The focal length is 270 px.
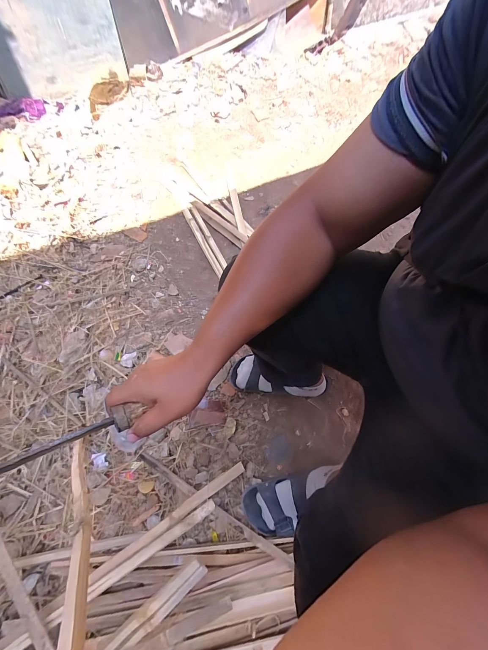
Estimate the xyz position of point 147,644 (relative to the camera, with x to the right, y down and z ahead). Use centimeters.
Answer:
(-16.5, 54.6, 45.3)

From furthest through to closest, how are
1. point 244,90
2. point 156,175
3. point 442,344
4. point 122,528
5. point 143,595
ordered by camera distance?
point 244,90
point 156,175
point 122,528
point 143,595
point 442,344

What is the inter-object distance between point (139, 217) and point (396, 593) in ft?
3.82

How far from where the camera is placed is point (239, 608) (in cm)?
50.3

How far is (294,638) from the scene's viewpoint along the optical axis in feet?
0.48

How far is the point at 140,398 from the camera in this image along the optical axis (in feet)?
1.01

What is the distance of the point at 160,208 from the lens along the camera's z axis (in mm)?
1058

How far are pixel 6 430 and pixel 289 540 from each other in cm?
73.3

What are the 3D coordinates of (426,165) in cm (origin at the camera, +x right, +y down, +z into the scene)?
(15.7, -13.7, 22.8)

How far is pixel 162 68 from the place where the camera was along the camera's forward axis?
4.890 feet

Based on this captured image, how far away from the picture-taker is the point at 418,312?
296mm

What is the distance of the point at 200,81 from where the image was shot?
150.9cm

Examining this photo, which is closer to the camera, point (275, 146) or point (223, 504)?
point (223, 504)

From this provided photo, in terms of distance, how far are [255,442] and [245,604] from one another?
291 mm

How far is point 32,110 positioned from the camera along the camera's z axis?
138.3 centimetres

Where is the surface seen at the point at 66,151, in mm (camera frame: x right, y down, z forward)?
(-801, -784, 1196)

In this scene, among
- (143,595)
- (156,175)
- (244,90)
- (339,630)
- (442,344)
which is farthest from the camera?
(244,90)

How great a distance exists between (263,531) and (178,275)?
75.0 centimetres

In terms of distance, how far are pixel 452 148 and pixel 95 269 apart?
3.095ft

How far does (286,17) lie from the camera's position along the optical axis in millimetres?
1571

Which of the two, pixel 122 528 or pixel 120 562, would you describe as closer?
pixel 120 562

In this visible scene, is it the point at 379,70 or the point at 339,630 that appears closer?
the point at 339,630

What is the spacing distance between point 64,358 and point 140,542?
1.614 ft
